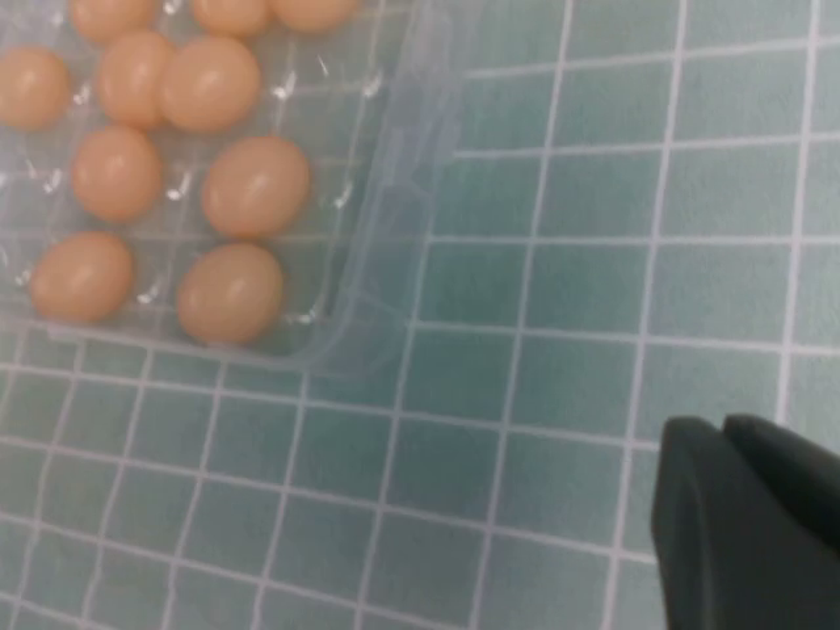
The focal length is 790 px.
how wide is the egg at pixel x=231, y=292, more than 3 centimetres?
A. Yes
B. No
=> A
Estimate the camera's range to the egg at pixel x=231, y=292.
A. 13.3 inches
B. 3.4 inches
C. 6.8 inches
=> A
